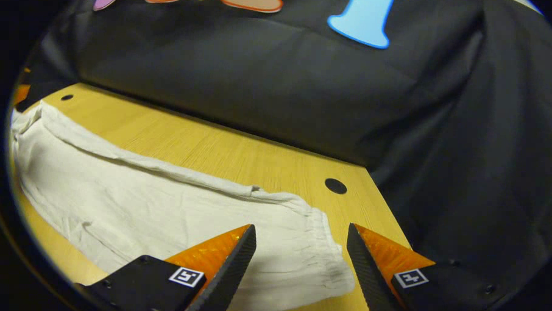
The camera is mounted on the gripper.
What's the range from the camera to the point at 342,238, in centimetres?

25.9 cm

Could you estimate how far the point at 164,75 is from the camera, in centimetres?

43.7 cm

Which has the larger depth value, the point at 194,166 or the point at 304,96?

The point at 304,96

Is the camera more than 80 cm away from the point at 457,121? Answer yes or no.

No

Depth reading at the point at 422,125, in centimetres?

44.6 cm

